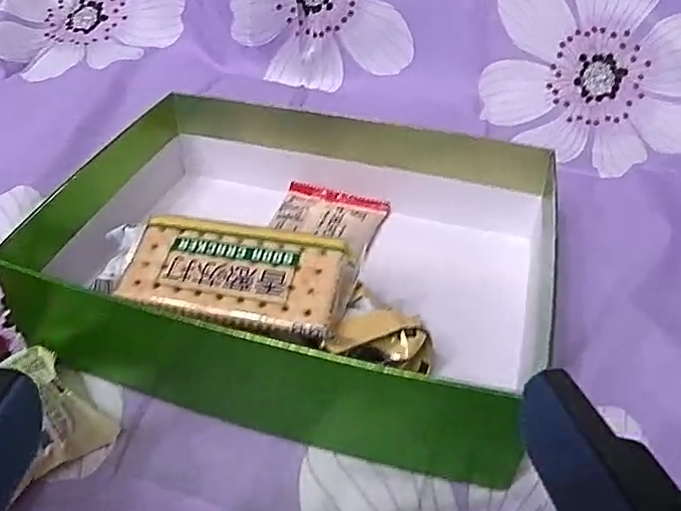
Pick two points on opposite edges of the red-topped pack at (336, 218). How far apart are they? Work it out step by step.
Real size: about 6.9 cm
Edges: (285, 195), (375, 235)
Apparent size = sqrt((375 - 285)^2 + (235 - 195)^2) = 98 px
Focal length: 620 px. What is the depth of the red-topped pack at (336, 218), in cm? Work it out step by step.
Distance = focal length * real size / apparent size = 620 * 6.9 / 98 = 43.7 cm
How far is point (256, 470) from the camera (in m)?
0.27
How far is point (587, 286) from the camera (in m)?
0.35
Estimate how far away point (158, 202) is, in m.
0.44
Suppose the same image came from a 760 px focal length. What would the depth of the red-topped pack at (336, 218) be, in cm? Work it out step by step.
Distance = focal length * real size / apparent size = 760 * 6.9 / 98 = 53.5 cm
